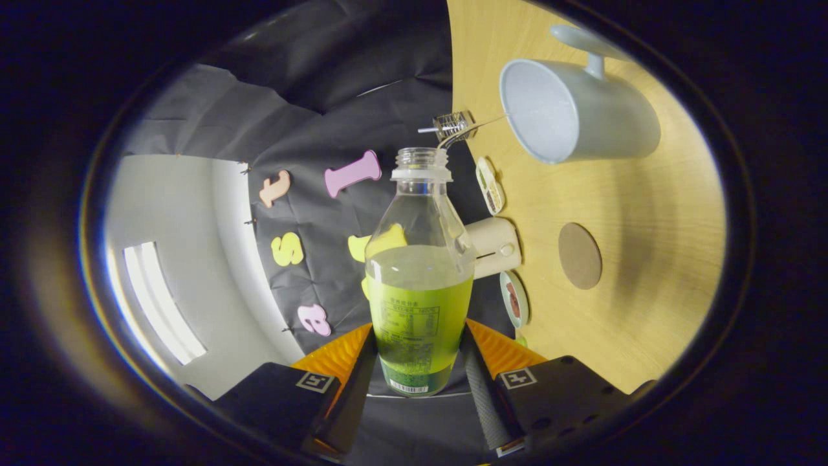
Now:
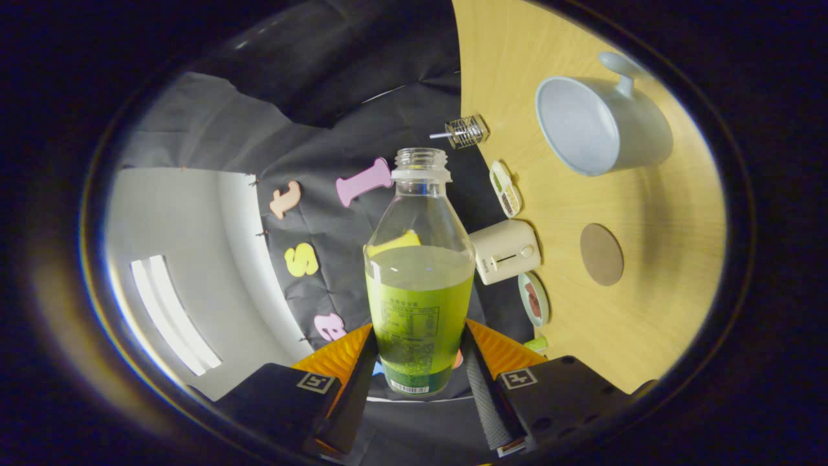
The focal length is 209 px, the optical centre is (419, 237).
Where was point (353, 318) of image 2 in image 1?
[336, 310]
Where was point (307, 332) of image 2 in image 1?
[290, 322]
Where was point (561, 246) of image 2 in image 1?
[541, 246]
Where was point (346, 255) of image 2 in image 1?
[331, 246]
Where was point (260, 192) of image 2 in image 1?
[251, 180]
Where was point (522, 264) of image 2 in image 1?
[502, 262]
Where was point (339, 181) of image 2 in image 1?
[328, 172]
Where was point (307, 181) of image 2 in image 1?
[297, 171]
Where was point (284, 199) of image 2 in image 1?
[273, 187]
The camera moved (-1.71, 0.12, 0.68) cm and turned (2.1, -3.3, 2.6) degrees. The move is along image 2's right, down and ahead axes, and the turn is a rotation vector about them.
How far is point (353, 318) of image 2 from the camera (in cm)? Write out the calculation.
Match in image 1: (336, 310)
Lens distortion: too large to triangulate
Estimated depth ≈ 96.5 cm
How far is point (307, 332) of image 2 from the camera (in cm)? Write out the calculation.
Match in image 1: (290, 322)
Lens distortion: too large to triangulate
Estimated depth ≈ 103.3 cm
